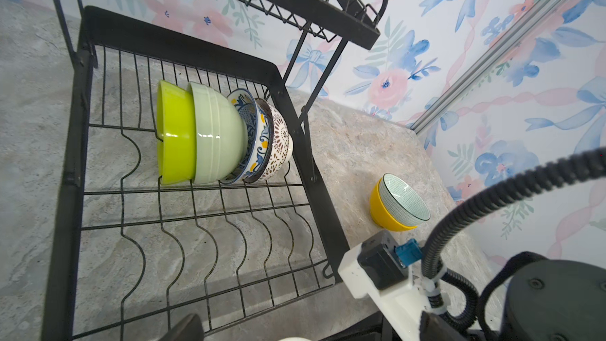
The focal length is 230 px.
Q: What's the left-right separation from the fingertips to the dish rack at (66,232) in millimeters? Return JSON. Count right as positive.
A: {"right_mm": -202}
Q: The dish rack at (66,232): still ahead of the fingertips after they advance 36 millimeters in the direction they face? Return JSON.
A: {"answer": true}
